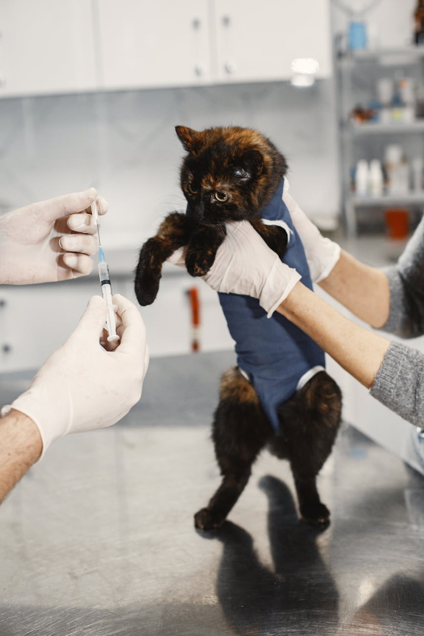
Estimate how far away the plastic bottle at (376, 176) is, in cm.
300.2
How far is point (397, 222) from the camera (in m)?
3.221
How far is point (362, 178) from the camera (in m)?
3.020
